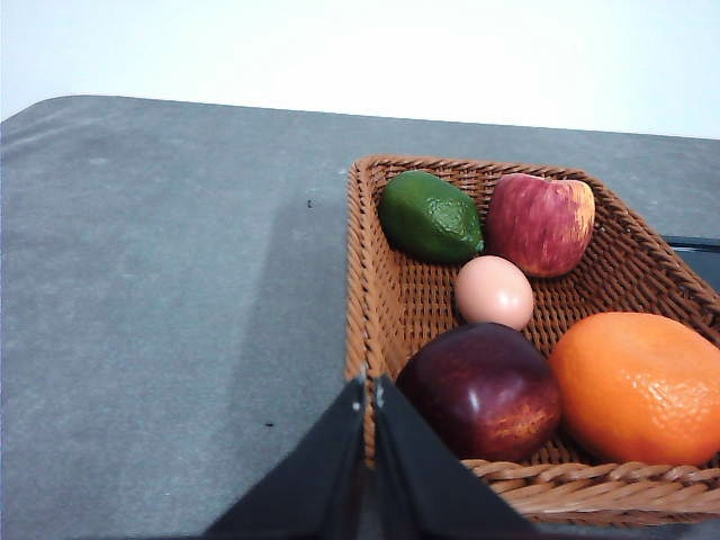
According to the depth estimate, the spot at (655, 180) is five hundred eighty-nine millimetres from the camera.
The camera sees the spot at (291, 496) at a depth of seventy-seven millimetres.
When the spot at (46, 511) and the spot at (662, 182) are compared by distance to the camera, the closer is the spot at (46, 511).
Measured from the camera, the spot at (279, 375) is two hundred eighty-five millimetres away.
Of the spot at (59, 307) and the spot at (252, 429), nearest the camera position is the spot at (252, 429).
